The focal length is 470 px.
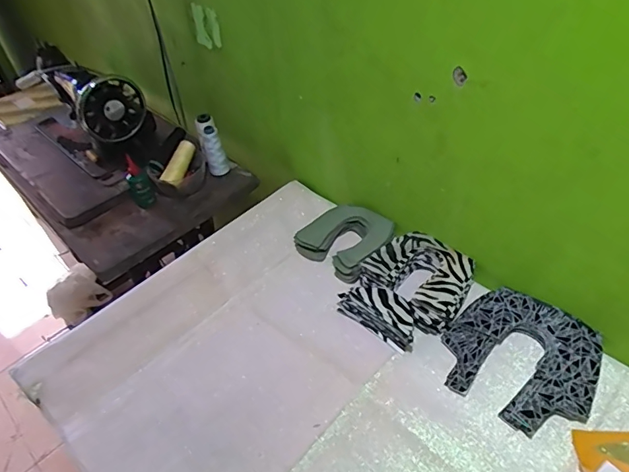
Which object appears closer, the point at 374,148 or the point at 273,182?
the point at 374,148

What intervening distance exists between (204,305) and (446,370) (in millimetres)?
409

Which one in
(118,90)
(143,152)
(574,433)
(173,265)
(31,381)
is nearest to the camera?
(574,433)

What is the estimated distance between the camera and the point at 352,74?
766mm

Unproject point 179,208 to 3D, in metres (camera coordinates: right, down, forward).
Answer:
(-0.296, -0.060, 1.033)

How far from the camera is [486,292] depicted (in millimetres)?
756

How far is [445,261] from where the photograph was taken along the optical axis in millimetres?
761

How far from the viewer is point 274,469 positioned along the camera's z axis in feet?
1.968

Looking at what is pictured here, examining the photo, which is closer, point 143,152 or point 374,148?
point 374,148

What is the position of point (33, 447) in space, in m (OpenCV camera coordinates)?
(-0.861, 0.650, 1.440)

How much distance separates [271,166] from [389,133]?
0.381m

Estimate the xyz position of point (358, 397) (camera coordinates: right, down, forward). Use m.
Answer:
(0.062, 0.226, 0.656)

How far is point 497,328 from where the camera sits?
691 mm

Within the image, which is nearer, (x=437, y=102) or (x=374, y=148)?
(x=437, y=102)

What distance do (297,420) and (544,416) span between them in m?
0.316

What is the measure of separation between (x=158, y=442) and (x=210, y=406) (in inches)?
3.23

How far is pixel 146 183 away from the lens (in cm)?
101.1

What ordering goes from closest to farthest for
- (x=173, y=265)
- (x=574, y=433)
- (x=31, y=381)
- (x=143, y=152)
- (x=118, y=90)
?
(x=574, y=433) → (x=31, y=381) → (x=173, y=265) → (x=118, y=90) → (x=143, y=152)

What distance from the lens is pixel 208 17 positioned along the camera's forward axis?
38.17 inches

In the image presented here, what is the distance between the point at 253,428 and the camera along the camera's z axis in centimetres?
63.9

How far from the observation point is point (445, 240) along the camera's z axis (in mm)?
784

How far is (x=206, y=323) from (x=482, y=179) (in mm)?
489

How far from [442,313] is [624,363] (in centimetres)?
25.2
